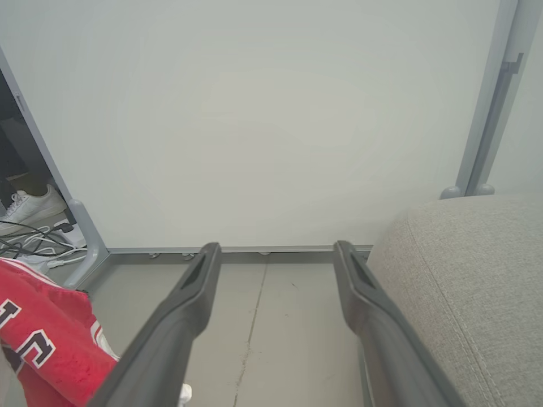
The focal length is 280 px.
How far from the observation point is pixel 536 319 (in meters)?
0.192

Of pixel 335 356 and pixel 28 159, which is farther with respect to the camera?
pixel 28 159

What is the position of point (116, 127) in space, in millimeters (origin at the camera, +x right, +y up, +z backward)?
(-352, 172, -644)

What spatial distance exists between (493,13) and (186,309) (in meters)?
0.683

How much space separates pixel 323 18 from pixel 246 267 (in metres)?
0.632

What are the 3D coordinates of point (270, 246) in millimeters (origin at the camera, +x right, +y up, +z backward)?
(-2, -122, -769)

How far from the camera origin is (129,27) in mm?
547

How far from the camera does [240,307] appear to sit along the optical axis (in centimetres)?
68.9

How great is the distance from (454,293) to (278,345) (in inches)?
17.18

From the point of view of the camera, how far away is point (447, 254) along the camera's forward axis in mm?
285

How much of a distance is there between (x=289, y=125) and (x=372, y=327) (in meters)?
0.575

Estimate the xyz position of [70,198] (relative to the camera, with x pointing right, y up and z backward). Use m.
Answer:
(-0.547, 0.013, -0.754)

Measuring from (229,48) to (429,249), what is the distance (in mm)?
496

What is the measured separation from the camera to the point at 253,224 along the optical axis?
0.739 meters

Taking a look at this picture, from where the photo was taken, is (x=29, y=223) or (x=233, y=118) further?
(x=29, y=223)

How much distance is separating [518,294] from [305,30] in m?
0.517

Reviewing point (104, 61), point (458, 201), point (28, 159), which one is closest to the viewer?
point (458, 201)

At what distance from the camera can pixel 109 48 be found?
1.862 ft

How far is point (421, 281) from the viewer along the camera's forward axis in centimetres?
28.0

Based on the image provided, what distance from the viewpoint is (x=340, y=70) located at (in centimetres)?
55.3

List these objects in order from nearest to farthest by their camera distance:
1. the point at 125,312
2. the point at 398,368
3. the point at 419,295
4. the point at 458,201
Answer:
the point at 398,368 → the point at 419,295 → the point at 458,201 → the point at 125,312

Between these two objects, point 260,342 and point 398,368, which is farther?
point 260,342

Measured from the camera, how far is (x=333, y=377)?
0.511 m
